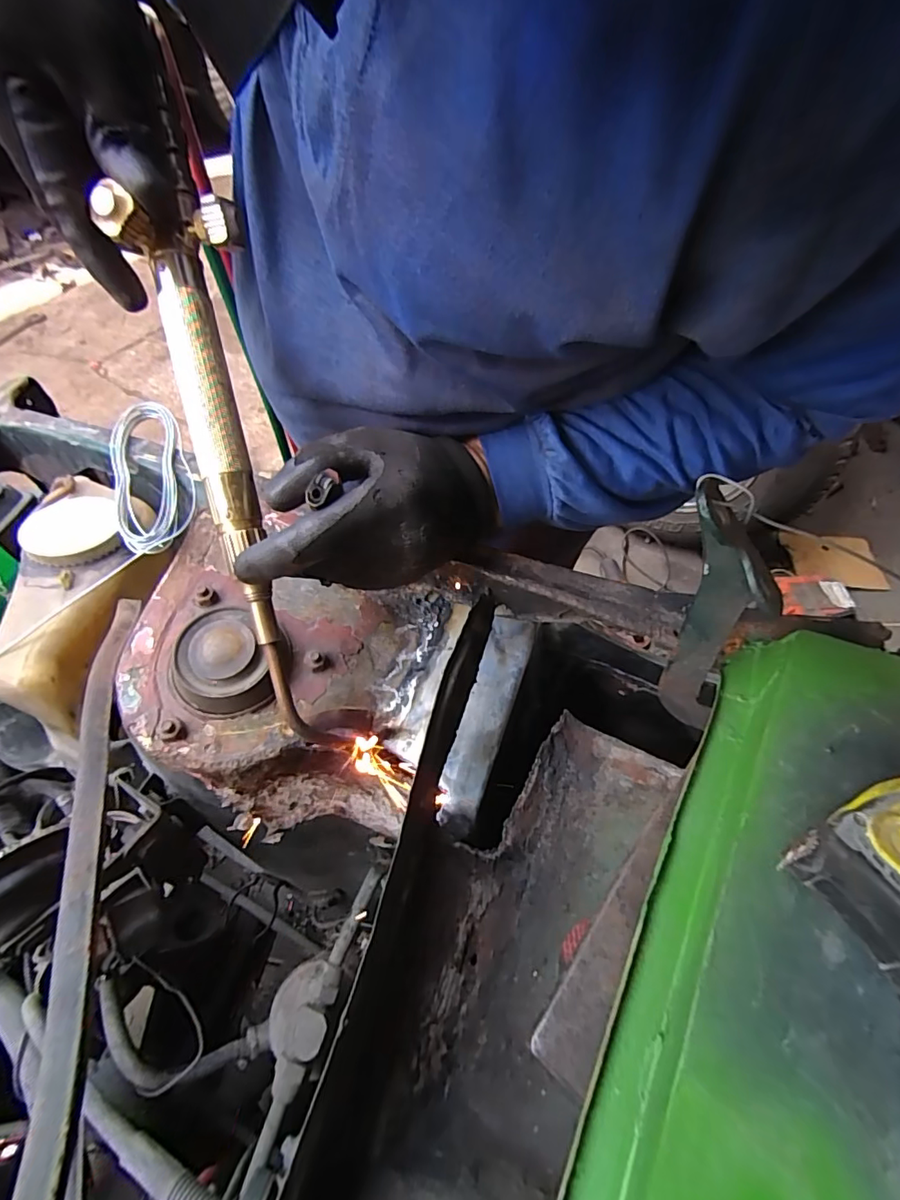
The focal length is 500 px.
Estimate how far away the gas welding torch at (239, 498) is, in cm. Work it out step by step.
Edges: (122, 189), (336, 748)
Actual size: about 33.9 cm
Apparent size = sqrt((336 - 122)^2 + (748 - 189)^2) = 599 px
Distance = focal length * actual size / apparent size = 500 * 33.9 / 599 = 28.3 cm
